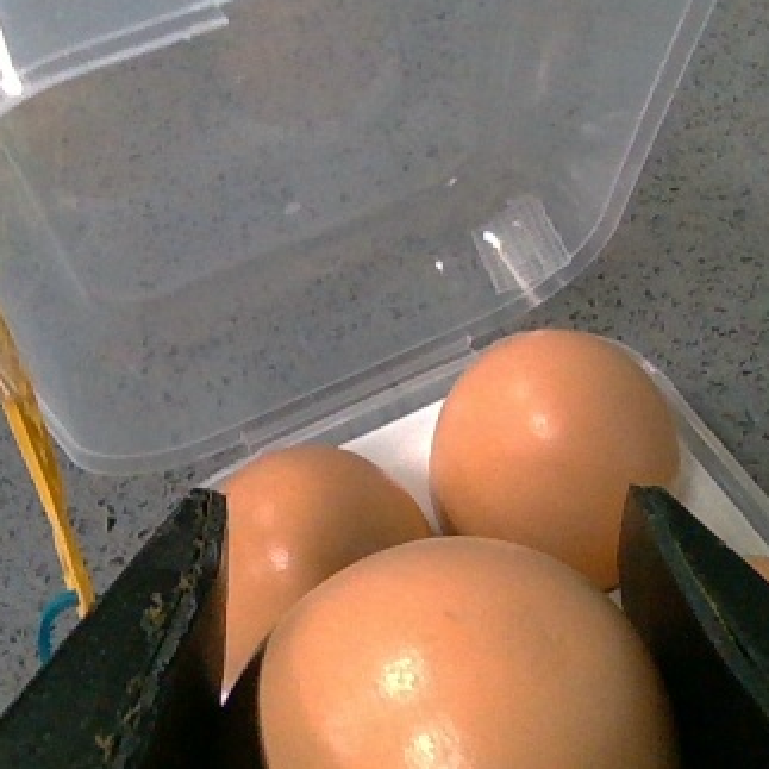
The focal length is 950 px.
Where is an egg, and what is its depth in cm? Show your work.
Position in the image: (467, 713)
Endpoints: (246, 702), (665, 702)
Size in pixels = 665 - 246 = 419 px
Actual size ≈ 3.5 cm
Depth = focal length × actual size / size in pixels = 950 × 3.5 / 419 = 7.9 cm
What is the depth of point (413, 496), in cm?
16.4
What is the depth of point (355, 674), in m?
0.08
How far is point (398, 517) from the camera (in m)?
0.15
